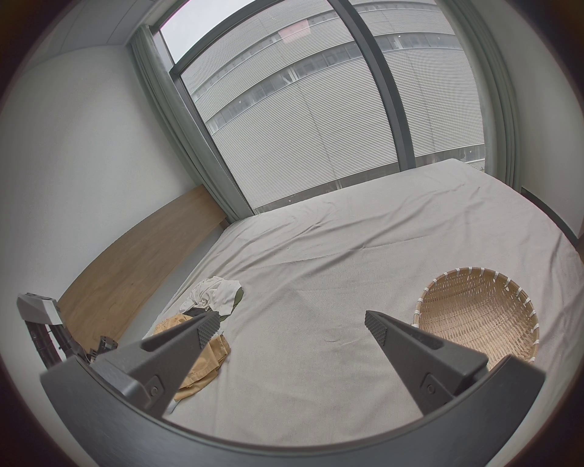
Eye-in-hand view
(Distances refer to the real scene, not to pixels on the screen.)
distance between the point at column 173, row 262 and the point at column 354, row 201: 122.9 cm
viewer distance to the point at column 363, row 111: 86.9 cm
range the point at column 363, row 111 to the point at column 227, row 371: 153.0 cm
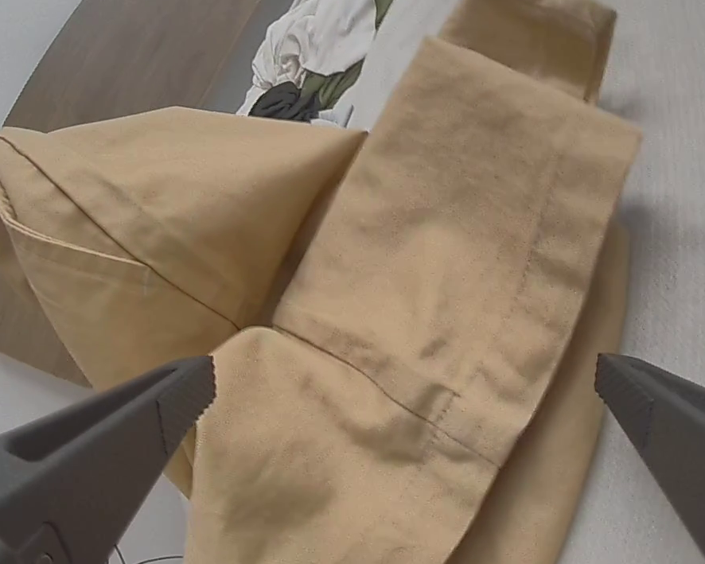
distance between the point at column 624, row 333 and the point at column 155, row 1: 112.6 cm
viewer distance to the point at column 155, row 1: 80.4 cm
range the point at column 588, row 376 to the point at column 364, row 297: 8.0 cm
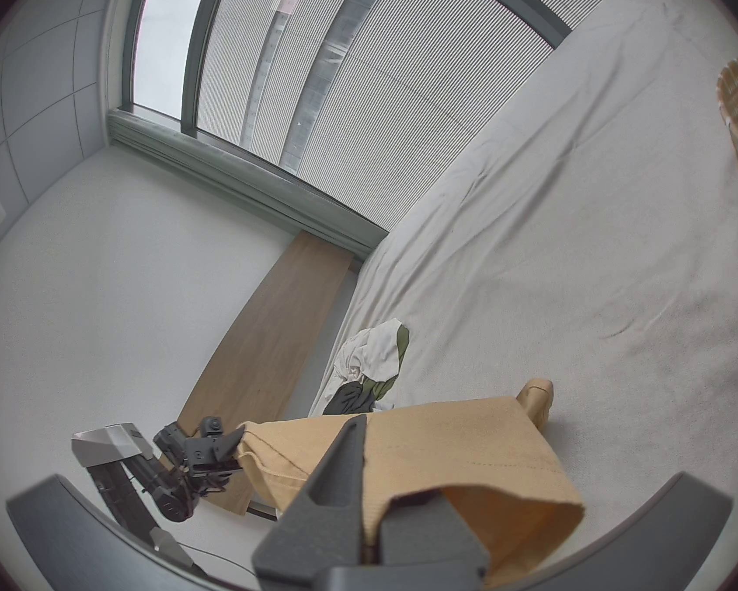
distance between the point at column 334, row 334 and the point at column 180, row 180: 157.4 cm
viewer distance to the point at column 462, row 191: 62.5 cm
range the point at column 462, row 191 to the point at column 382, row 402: 62.3 cm
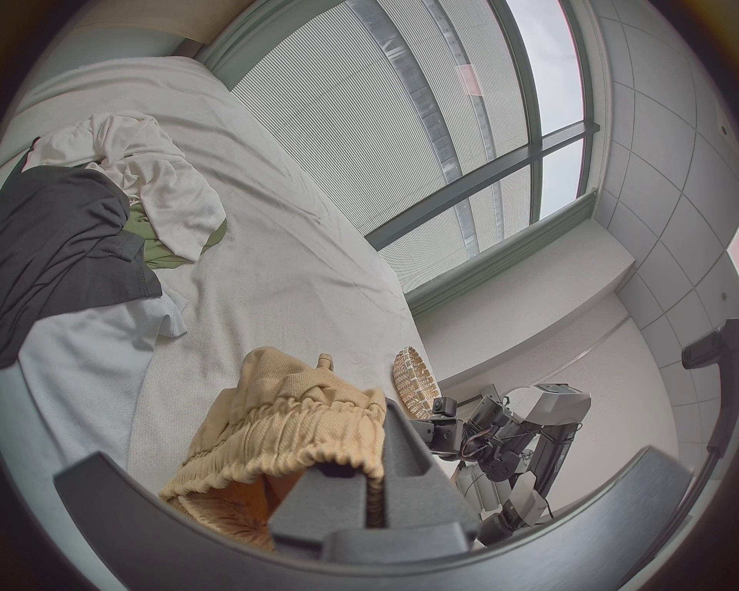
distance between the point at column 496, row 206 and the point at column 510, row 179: 26.1 cm
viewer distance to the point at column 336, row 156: 102.5 cm
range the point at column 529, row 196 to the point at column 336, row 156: 179.1 cm
